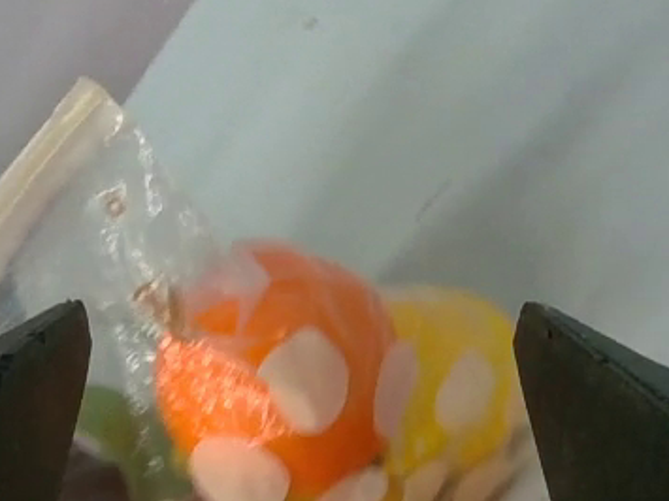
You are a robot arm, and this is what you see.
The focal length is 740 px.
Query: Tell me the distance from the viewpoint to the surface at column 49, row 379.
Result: 12.5 centimeters
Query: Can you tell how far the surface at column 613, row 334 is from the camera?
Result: 29.4 centimeters
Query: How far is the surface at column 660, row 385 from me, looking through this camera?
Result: 10.1 centimeters
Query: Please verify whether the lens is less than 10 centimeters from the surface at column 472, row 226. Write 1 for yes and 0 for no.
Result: 0
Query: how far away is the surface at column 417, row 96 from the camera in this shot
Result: 36.8 centimeters
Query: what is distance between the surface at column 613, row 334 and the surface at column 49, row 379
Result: 23.1 centimeters
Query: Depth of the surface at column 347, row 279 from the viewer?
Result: 21.2 centimeters
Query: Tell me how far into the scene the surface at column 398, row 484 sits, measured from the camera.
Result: 22.9 centimeters
